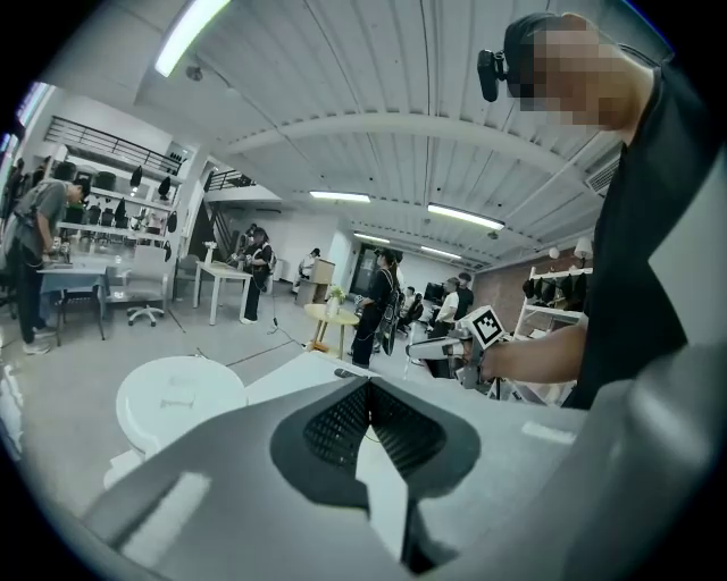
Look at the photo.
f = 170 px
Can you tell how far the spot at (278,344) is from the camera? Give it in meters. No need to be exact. I'd say 2.1 meters.
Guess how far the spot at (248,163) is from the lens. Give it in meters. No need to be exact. Roughly 2.6 meters.
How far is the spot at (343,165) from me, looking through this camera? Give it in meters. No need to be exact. 2.4 meters, roughly.
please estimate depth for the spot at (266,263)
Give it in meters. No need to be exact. 2.4 meters or so.
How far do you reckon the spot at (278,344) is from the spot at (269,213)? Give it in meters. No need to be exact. I'd say 4.6 meters.
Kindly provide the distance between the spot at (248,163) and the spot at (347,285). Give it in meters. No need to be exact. I'd say 3.8 meters.
